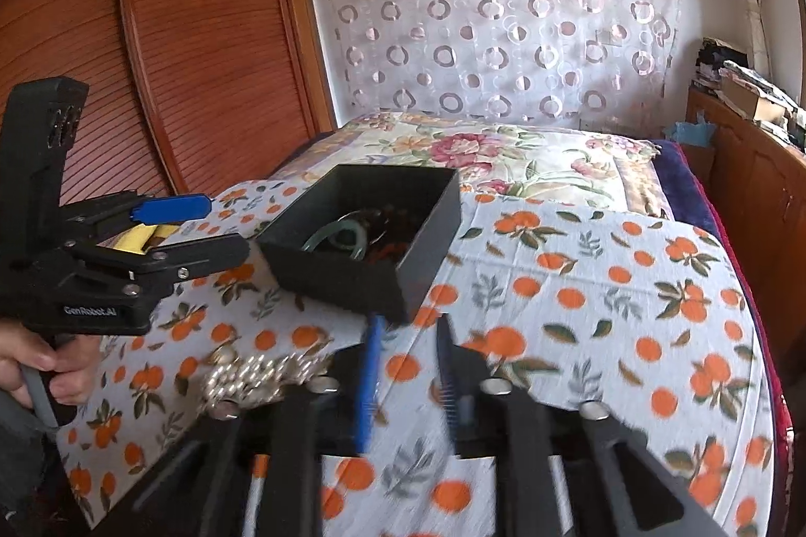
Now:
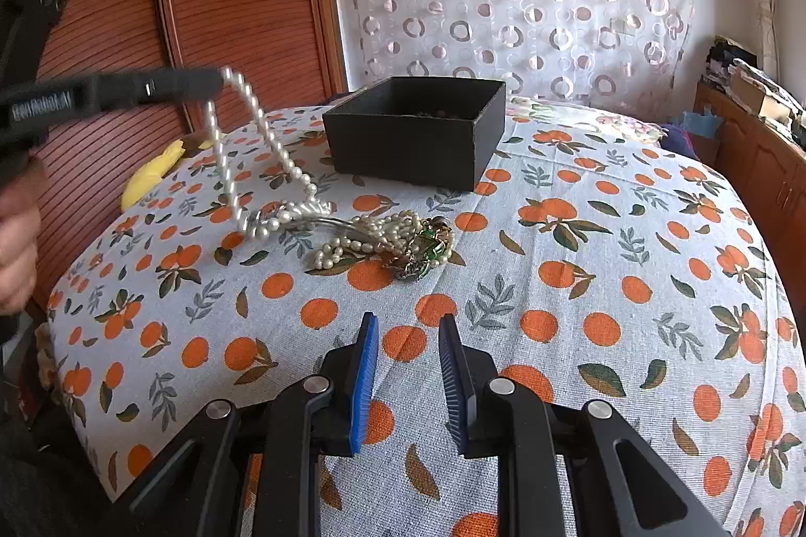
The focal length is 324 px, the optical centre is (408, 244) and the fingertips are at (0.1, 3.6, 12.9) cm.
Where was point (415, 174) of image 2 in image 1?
[350, 304]
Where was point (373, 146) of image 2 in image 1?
[302, 275]
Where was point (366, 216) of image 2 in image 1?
[301, 356]
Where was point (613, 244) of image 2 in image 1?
[560, 388]
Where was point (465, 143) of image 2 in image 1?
[390, 287]
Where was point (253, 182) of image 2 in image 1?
[208, 292]
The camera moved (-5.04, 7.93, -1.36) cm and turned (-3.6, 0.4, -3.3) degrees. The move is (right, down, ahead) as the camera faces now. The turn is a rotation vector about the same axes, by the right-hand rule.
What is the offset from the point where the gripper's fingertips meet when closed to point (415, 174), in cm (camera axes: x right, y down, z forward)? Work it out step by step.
Match in image 1: (350, 304)
Lens distortion: small
Corrected for the turn = (350, 304) rotated by (3.6, -0.4, 3.3) degrees = (345, 280)
Disparity in y = 280 − 174 = 106 px
Pixels from centre = 280 − 244 = 36 px
Depth = (focal length × move down − pixels from centre × move ahead) ÷ disparity = (324 × 7.93 − 36 × (-1.36)) ÷ 106 = (2569.32 − (-48.96)) ÷ 106 = 2618.28 ÷ 106 = 24.7 cm
Right of the camera = (x − centre x) × depth ÷ focal length = (415 − 408) × 24.7 ÷ 324 = 0.5 cm
Down from the camera = (y − centre y) × depth ÷ focal length = (174 − 244) × 24.7 ÷ 324 = -5.3 cm
From the fingertips = (right, down, depth) − fingertips = (0.5, -5.3, 24.7) − (0.1, 3.6, 12.9) = (0.4, -8.9, 11.8) cm
Would closing now pinch that exact spot? no
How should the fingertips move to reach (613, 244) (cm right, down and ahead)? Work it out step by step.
Match in image 1: (560, 388)
Lens distortion: too large to triangulate
Depth ≈ 18.0 cm
Right of the camera ≈ 13.3 cm
Down from the camera ≈ 0.0 cm
From the fingertips = (right, down, depth) − fingertips = (13.3, 0.0, 18.0) − (0.1, 3.6, 12.9) = (13.2, -3.6, 5.1) cm
Would closing now pinch that exact spot? no
